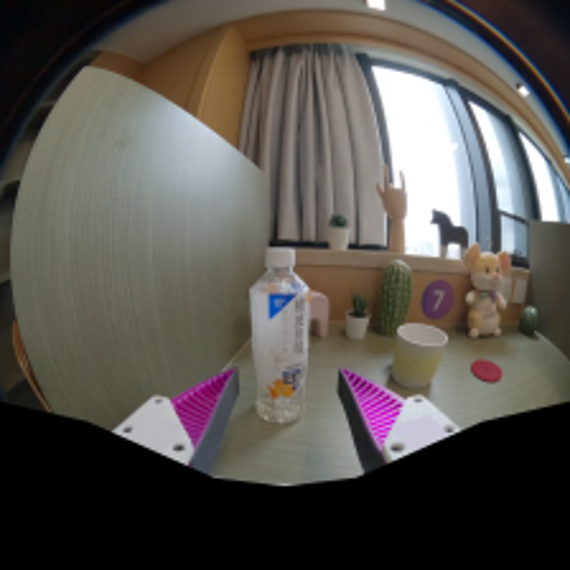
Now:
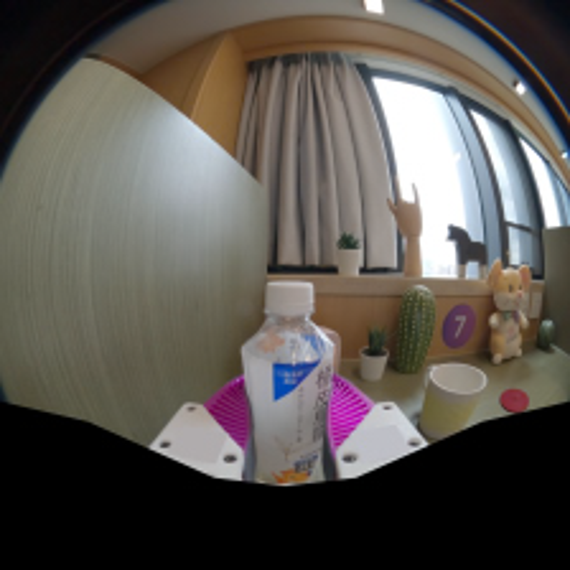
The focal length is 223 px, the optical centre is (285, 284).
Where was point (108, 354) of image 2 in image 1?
[158, 297]
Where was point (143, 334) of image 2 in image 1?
[181, 285]
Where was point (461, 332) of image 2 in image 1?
[440, 305]
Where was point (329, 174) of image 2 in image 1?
[326, 160]
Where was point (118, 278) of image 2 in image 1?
[167, 245]
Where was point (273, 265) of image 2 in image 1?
[274, 240]
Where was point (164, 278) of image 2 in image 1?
[195, 246]
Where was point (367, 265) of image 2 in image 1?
[359, 243]
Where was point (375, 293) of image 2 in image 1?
[360, 266]
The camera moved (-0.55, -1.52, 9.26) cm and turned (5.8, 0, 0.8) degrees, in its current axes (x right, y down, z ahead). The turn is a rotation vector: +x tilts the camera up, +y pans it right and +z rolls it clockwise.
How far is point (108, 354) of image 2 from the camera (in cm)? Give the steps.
Same point in image 1: (158, 297)
Lens distortion: too large to triangulate
Estimated depth ≈ 11.9 cm
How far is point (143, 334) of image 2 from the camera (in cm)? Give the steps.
Same point in image 1: (181, 285)
Lens distortion: too large to triangulate
Estimated depth ≈ 16.3 cm
